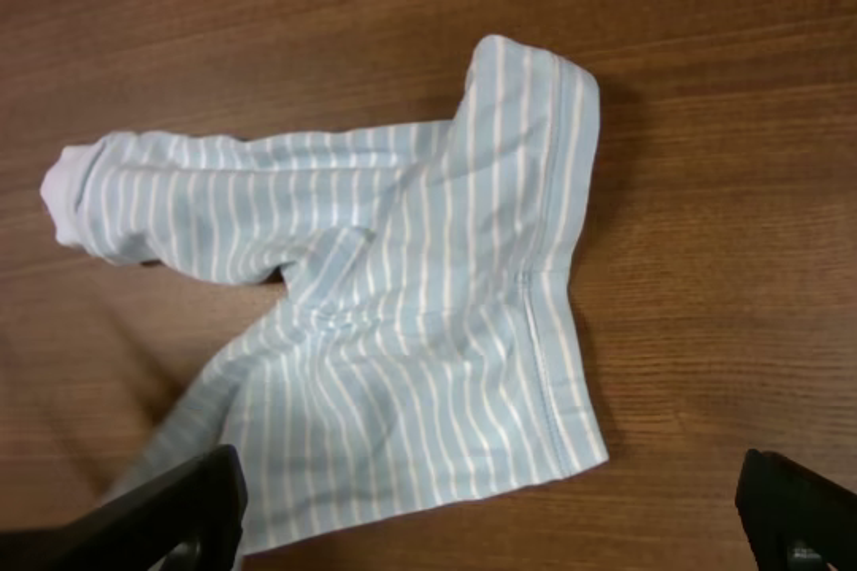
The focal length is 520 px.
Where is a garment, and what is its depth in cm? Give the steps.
Pixel: (392, 397)
Edge pixels: (317, 132), (413, 510)
Apparent span = √((413 - 317)² + (510 - 132)²) = 390 px
Actual span ≈ 18.8 cm
Distance = focal length × actual span / apparent span = 520 × 18.8 / 390 = 25.1 cm
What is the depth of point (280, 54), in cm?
25.6
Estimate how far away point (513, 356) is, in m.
0.233
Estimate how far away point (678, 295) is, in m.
0.220
